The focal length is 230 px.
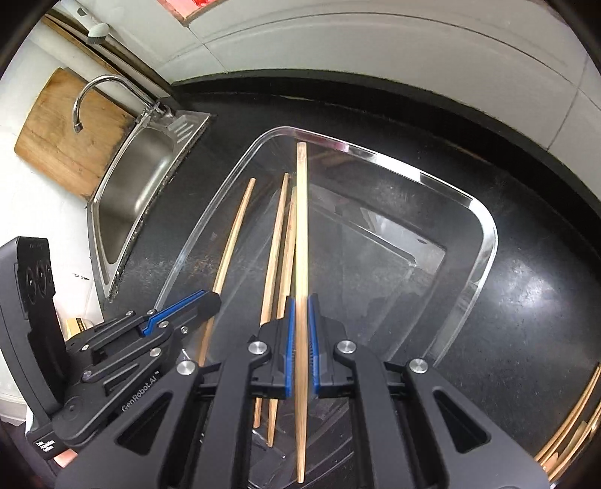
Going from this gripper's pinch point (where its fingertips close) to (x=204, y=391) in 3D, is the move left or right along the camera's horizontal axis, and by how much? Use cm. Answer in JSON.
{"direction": "left", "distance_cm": 3.4}

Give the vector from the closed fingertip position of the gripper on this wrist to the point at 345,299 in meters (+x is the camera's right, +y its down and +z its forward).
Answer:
(0.031, 0.003, 0.039)

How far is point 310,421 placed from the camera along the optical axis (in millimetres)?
150

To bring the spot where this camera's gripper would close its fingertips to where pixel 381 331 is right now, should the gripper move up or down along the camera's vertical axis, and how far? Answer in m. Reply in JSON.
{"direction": "down", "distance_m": 0.025}

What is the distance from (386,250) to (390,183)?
50 mm

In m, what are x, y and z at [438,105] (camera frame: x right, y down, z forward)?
(0.117, -0.122, 0.144)

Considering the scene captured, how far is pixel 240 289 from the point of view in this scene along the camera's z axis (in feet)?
0.681

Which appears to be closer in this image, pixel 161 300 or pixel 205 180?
pixel 161 300

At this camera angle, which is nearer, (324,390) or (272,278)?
(324,390)

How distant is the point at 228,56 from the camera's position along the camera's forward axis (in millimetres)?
248

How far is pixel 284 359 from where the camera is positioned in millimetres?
77

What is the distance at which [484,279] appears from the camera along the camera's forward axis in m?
0.098

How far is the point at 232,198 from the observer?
0.647ft

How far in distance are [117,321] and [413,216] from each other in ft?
0.788

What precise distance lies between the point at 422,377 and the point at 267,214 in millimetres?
188

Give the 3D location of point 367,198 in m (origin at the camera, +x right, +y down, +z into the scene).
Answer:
(0.052, -0.039, 0.177)

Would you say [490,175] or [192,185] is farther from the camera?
[192,185]

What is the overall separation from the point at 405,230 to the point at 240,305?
0.512ft

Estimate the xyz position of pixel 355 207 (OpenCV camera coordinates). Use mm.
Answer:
(43, -32, 183)

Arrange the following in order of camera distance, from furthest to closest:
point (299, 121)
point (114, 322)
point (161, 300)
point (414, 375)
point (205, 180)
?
point (205, 180) → point (299, 121) → point (161, 300) → point (114, 322) → point (414, 375)

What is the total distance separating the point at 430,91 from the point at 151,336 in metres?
0.277

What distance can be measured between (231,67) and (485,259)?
1.341 ft

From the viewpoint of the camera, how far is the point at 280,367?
0.073m

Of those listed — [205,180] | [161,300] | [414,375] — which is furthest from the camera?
[205,180]

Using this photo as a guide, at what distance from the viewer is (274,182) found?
0.707 ft

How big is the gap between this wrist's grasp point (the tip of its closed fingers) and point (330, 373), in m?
0.060

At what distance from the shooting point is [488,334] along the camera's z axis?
12.0cm
